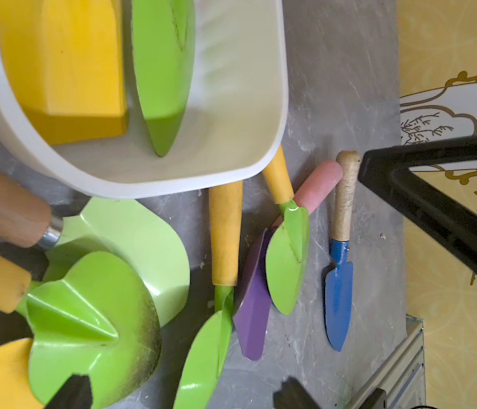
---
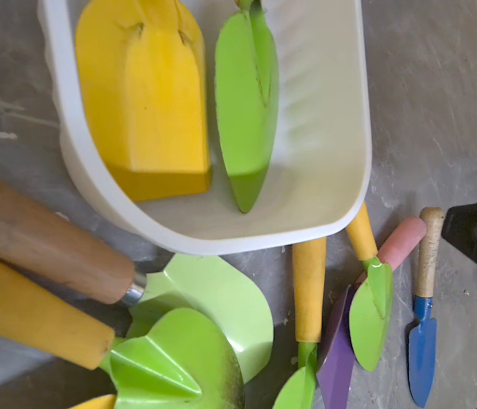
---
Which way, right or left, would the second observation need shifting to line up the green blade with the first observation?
Left
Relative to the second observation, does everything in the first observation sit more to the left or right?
Left
